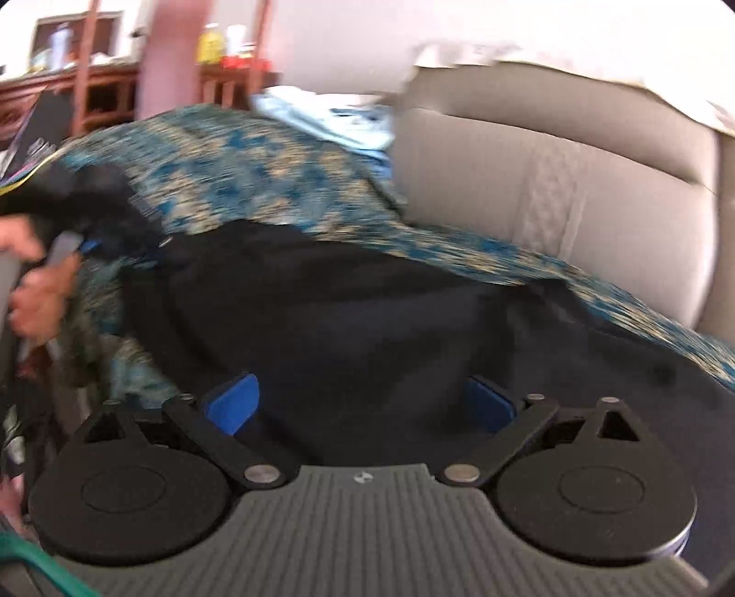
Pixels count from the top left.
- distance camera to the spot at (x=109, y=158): 0.300 m
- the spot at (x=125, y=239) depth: 0.210 m
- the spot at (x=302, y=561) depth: 0.036 m
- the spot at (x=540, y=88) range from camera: 0.492 m
